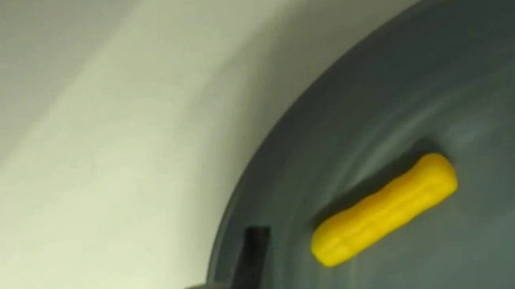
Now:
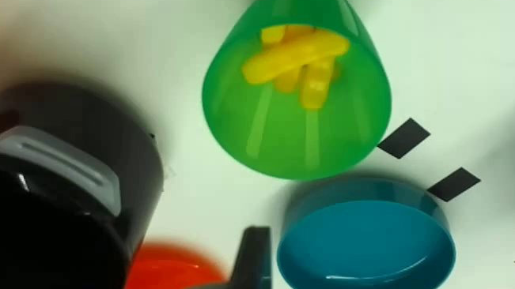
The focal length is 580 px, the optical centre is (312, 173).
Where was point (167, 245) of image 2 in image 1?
out of view
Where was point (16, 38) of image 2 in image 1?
out of view
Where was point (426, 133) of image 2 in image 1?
out of view
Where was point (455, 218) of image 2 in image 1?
out of view
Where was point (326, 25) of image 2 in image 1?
out of view
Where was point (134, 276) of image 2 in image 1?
out of view
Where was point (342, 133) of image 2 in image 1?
out of view
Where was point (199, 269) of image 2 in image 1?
out of view
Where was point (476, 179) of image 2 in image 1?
out of view
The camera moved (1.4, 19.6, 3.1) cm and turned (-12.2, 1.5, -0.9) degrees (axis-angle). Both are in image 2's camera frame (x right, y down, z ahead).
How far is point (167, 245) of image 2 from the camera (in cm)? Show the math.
In image 1: out of view, so can't triangulate
Depth ≈ 41.3 cm
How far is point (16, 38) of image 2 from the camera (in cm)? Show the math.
In image 1: out of view, so can't triangulate
Depth ≈ 31.0 cm
